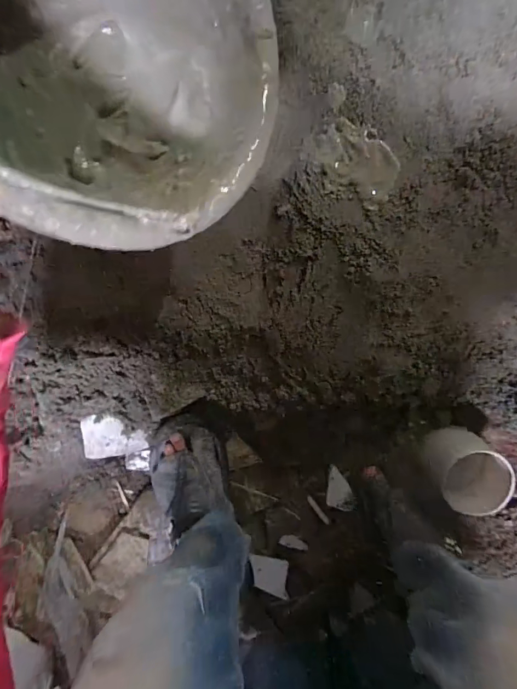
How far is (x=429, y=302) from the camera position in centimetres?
45.3

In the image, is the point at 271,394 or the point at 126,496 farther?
the point at 126,496

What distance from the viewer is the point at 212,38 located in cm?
29.6

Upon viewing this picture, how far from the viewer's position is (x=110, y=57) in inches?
11.98

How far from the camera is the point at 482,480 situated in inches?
19.56

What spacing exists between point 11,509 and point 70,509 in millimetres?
92

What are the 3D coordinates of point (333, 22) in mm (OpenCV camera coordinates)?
(79, -340, 413)

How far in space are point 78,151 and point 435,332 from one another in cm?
40.5

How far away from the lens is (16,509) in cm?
59.7

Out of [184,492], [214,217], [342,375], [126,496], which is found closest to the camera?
[214,217]

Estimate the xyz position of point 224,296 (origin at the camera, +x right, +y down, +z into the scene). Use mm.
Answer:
(-40, -57, 461)

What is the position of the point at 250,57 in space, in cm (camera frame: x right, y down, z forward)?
(-0.6, -21.3, 29.0)

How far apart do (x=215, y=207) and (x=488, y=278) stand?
34.2cm

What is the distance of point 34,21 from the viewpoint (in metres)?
0.296

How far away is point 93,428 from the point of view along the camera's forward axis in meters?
0.514

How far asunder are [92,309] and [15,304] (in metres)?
0.087

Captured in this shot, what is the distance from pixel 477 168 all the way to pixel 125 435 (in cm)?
54.4

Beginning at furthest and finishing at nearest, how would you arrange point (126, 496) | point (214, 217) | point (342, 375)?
point (126, 496)
point (342, 375)
point (214, 217)

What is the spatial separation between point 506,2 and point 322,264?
0.325 metres

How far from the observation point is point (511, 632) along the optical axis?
20.7 cm

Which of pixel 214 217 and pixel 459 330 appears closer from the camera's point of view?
pixel 214 217

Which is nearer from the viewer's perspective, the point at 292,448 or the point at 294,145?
the point at 294,145

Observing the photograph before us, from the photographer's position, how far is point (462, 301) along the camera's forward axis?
450 millimetres
